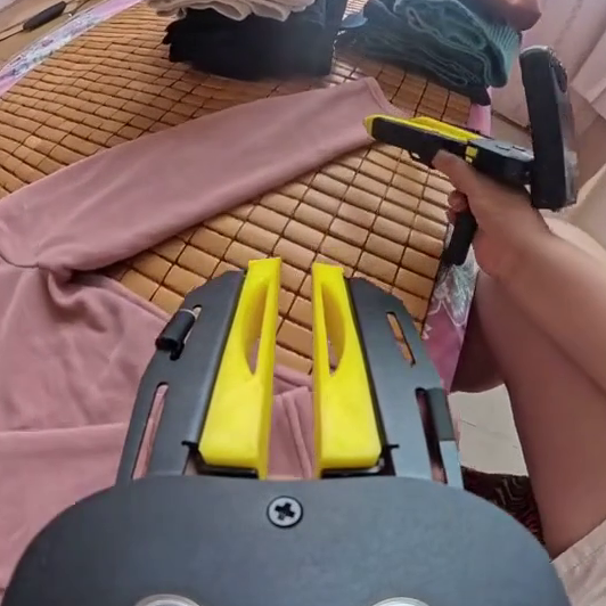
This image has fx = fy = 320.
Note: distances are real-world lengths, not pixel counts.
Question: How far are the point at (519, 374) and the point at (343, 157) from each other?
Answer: Straight line: 31.5 cm.

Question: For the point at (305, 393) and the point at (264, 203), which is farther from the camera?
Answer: The point at (264, 203).

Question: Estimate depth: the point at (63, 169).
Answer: The depth is 32.5 cm.

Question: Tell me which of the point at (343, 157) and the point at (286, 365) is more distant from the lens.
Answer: The point at (343, 157), I'd say.

